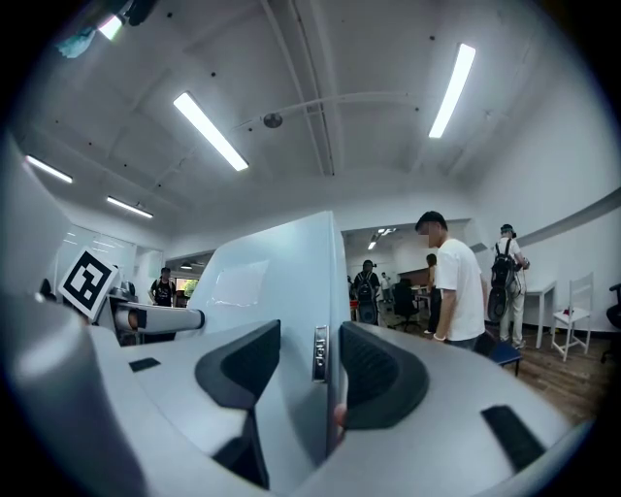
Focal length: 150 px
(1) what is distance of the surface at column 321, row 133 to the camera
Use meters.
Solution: 2.017
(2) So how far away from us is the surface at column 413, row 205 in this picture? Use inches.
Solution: 93.6
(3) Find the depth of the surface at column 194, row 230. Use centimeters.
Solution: 336.4
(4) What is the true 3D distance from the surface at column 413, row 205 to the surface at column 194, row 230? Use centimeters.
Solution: 525.6
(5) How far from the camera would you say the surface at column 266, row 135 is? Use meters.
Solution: 2.054
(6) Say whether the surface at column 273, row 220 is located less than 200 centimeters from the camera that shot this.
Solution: No
